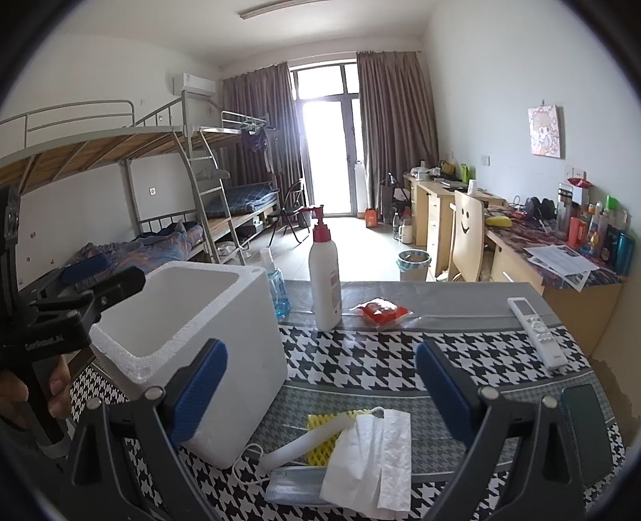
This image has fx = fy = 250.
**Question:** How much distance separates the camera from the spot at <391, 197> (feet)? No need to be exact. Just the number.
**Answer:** 10

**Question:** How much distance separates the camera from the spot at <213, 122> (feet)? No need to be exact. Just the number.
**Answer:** 11

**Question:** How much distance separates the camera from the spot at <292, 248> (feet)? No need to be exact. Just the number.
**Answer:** 10

